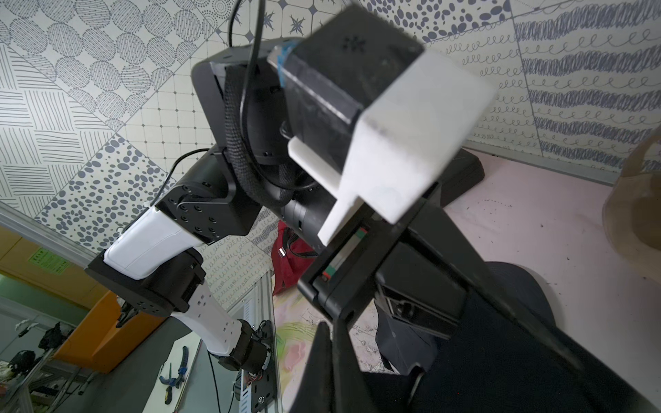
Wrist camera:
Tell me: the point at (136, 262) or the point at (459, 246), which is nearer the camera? point at (459, 246)
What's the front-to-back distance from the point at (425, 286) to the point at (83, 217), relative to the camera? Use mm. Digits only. 547
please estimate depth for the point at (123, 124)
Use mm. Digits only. 593
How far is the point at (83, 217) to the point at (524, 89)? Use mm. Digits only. 1093
